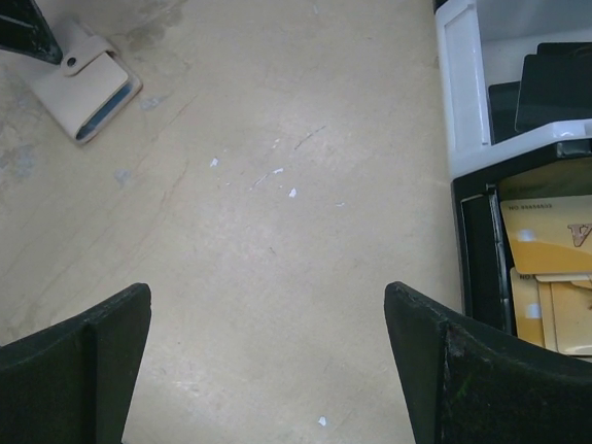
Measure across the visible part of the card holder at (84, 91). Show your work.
Real span ≈ 8.0 cm
Edge pixels: (47, 108), (110, 45)
Span in the image = √((110 − 47)² + (108 − 45)²) = 89 px
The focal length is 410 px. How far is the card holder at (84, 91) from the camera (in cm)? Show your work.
Distance from the camera = focal length × real span / span in the image = 410 × 8.0 / 89 = 36.9 cm
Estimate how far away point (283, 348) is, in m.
0.291
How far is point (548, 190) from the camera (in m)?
0.248
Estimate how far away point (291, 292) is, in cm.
29.7
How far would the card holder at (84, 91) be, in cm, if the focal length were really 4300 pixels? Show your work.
Distance from the camera = focal length × real span / span in the image = 4300 × 8.0 / 89 = 386.5 cm
